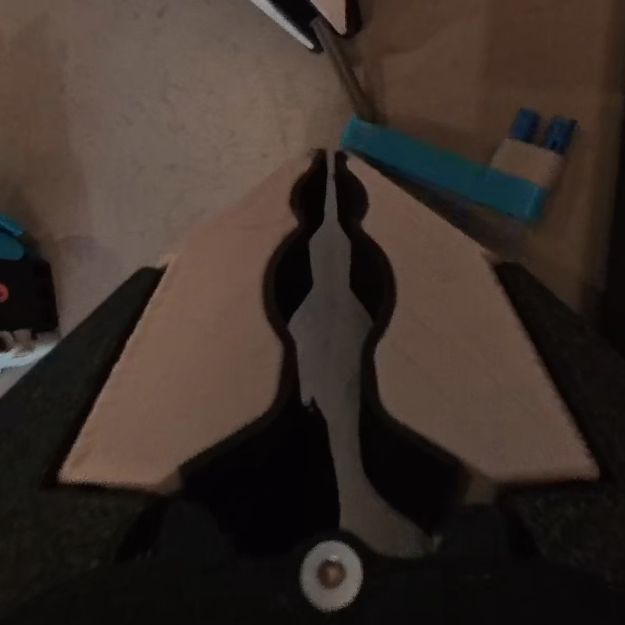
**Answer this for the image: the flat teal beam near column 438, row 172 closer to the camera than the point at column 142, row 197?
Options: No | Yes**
Yes

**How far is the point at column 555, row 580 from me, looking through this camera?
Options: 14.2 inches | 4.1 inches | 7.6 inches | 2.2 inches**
2.2 inches

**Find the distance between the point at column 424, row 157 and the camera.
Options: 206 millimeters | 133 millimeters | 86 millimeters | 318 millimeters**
133 millimeters

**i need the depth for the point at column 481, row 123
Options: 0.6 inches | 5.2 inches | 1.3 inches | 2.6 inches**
5.2 inches

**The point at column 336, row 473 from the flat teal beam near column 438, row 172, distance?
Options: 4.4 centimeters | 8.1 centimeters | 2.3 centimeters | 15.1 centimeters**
8.1 centimeters

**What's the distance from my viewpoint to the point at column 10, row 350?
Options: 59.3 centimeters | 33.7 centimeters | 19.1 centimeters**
19.1 centimeters

